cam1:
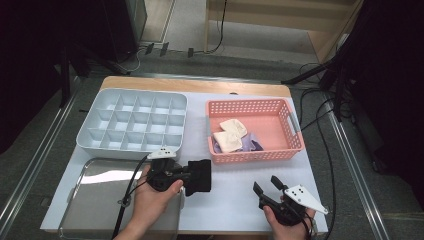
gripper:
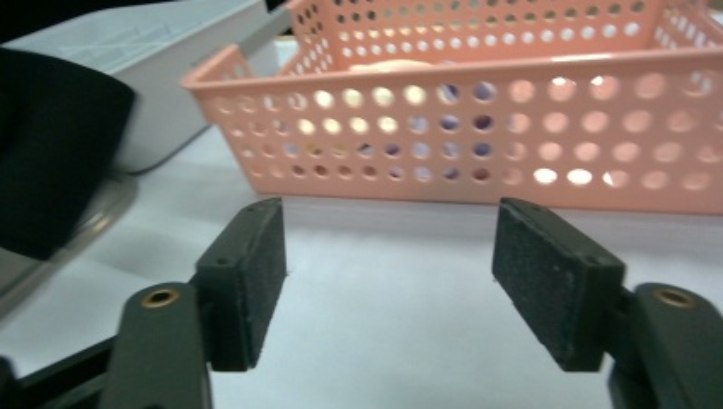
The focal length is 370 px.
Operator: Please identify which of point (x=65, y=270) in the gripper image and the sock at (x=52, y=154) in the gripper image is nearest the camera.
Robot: sock at (x=52, y=154) in the gripper image
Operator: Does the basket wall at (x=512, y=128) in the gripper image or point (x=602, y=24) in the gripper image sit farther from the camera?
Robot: point (x=602, y=24) in the gripper image
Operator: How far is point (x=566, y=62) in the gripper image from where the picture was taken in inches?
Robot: 5.5
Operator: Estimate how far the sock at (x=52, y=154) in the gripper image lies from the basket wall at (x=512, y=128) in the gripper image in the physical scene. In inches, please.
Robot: 8.0
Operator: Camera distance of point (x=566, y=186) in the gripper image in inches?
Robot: 7.0
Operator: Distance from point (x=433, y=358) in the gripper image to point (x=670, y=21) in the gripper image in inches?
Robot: 11.5
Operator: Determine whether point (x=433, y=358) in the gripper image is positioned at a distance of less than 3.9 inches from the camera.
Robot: no
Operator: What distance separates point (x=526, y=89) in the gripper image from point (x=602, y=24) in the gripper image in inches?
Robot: 8.3
